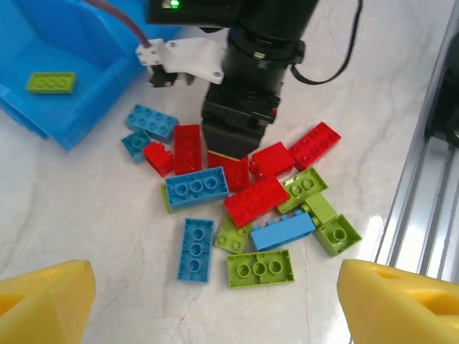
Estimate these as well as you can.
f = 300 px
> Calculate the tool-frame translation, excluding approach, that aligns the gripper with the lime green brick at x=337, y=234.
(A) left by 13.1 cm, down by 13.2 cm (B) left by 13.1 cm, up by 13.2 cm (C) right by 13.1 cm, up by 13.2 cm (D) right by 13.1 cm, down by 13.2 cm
D
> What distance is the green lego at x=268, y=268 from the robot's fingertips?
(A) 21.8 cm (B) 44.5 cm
A
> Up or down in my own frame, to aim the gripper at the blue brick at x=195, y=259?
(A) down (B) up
A
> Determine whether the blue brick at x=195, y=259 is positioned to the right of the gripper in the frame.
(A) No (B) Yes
A
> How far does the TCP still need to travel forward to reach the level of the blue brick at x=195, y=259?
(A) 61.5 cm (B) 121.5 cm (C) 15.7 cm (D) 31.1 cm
C
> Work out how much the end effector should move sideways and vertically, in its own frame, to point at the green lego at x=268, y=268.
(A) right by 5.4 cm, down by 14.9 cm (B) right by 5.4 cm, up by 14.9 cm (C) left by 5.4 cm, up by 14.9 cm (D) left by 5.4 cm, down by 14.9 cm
A
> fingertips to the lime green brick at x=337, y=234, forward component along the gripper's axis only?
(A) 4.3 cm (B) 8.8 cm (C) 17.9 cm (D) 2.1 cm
C
